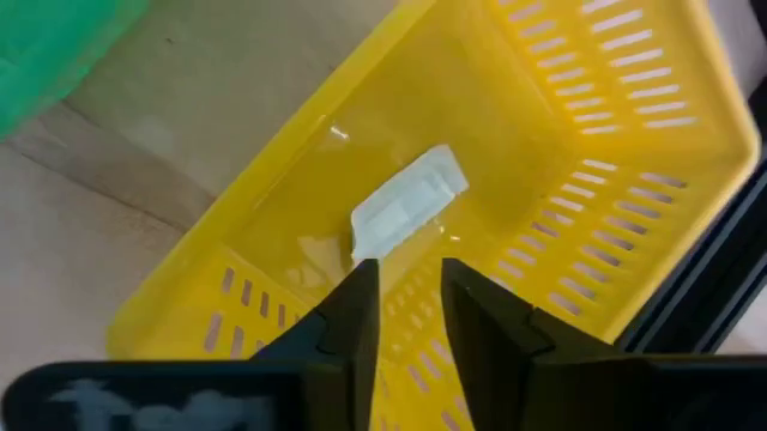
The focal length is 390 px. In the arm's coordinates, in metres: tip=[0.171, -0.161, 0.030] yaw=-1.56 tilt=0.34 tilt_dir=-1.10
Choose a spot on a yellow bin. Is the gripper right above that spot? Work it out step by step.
Yellow bin: at (601, 143)
Where the gripper would land: (379, 245)
Gap right in the picture ≈ 0.090 m
Gap up in the picture ≈ 0.037 m
Picture right, in the arm's axes = (cos(yaw), sin(yaw)) = (cos(-1.56), sin(-1.56)) = (0.011, -1.000)
Picture up, in the arm's axes = (-sin(yaw), cos(yaw)) = (1.000, 0.011)
Move = gap right × picture right + gap up × picture up = 0.090 × (0.011, -1.000) + 0.037 × (1.000, 0.011) = (0.038, -0.090) m
New position = tip + move = (0.171, -0.161) + (0.038, -0.090) = (0.209, -0.251) m
Length of the move = √(0.038² + (-0.090)²) = 0.098 m
Lined up (within 0.02 m)? 0.098 ≥ 0.02, so no
